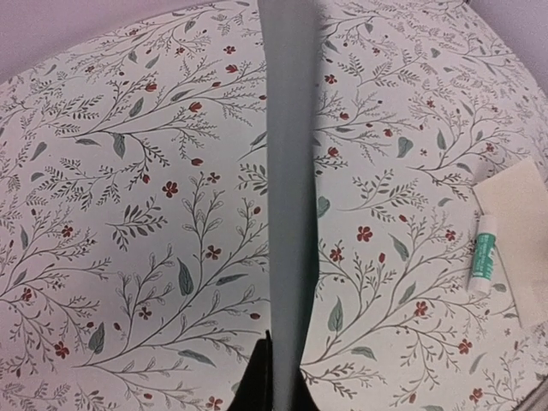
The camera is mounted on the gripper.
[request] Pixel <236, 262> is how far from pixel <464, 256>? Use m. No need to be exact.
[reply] Around 0.24 m
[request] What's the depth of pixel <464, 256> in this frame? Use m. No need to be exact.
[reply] Around 0.27 m
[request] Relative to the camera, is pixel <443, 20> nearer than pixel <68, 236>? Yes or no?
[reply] No
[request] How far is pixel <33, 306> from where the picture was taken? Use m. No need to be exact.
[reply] Around 0.23 m
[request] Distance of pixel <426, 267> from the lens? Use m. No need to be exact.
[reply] Around 0.26 m
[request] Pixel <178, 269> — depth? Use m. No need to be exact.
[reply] Around 0.25 m
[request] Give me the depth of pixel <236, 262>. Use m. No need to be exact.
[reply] Around 0.26 m
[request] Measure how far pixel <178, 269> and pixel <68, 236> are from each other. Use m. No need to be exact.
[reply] Around 0.13 m
